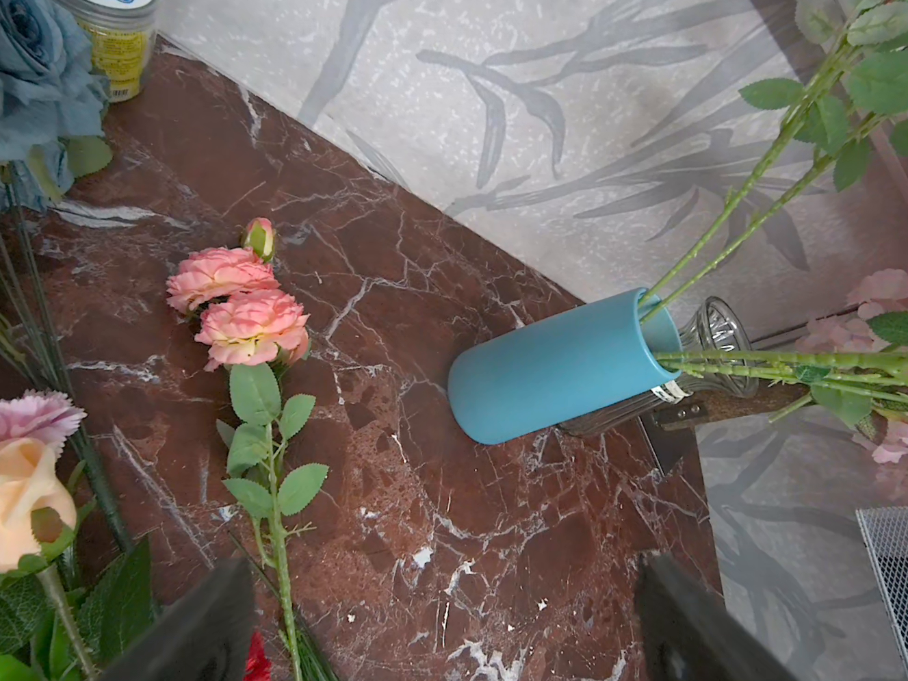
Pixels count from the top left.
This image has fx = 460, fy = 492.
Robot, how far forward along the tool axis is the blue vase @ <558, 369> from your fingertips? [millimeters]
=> approximately 265mm
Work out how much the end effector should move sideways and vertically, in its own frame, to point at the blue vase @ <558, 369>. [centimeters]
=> right by 10cm, then down by 12cm
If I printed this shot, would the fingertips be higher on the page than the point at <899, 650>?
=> yes
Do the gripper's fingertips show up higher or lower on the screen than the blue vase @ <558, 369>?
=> lower
